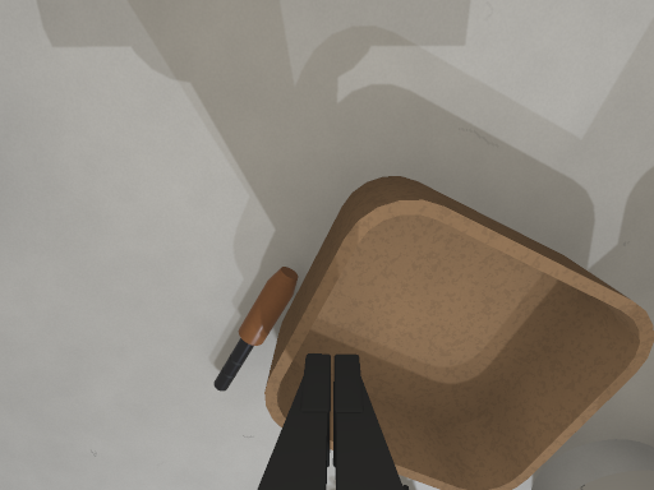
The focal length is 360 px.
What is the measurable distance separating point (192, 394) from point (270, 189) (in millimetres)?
101

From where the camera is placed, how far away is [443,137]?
0.385 feet

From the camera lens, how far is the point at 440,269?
13.1 cm

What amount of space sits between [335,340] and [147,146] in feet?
0.322

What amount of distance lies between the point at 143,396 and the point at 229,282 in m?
0.072

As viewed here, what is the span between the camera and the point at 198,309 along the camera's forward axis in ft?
0.469

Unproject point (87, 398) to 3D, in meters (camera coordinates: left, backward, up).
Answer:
(0.108, -0.161, -0.069)

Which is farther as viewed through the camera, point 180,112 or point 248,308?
point 248,308

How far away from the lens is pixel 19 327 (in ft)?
0.484

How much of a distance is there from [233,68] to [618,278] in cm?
15.6

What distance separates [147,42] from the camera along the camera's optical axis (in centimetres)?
10.9

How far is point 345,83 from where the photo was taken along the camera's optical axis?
0.367ft

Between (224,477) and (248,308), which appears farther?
(224,477)

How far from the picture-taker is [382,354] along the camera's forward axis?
0.146 metres

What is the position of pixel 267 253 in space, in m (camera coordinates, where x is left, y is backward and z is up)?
(0.022, -0.134, -0.003)

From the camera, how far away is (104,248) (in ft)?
0.439

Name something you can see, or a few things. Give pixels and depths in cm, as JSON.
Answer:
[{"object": "tray", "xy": [457, 336], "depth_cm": 14.2}, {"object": "plug", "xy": [258, 322], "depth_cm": 13.2}]
